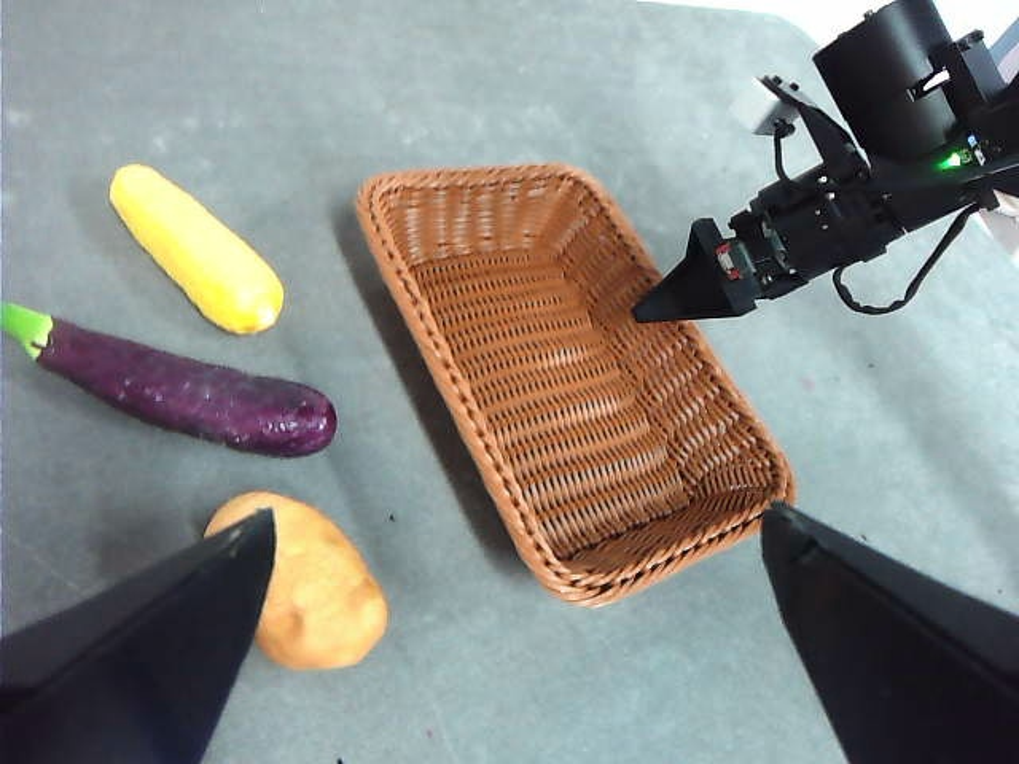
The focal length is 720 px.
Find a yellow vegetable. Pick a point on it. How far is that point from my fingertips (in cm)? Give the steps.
Where the fingertips would meet: pixel (521, 529), depth ≈ 13.3 cm
Yellow vegetable: pixel (225, 277), depth ≈ 40.9 cm
Ahead = object depth - fingertip depth = 40.9 - 13.3 = 27.6 cm
Right of the fingertips ≈ -16.7 cm
Down from the fingertips ≈ -8.6 cm
Straight-line distance = √(ahead² + right² + down²) = √(27.6² + (-16.7)² + (-8.6)²) = 33.4 cm
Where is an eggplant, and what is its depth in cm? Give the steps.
Location: (245, 413)
Edges: (153, 424), (172, 353)
Apparent span = √((172 - 153)² + (424 - 353)²) = 73 px
Physical span ≈ 3.8 cm
Depth = focal length · physical span / apparent span = 720 · 3.8 / 73 = 37.5 cm
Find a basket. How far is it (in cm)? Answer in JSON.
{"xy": [628, 462], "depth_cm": 48.1}
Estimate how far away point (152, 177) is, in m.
0.435
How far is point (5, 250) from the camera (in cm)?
40.8
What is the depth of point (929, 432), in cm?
62.9
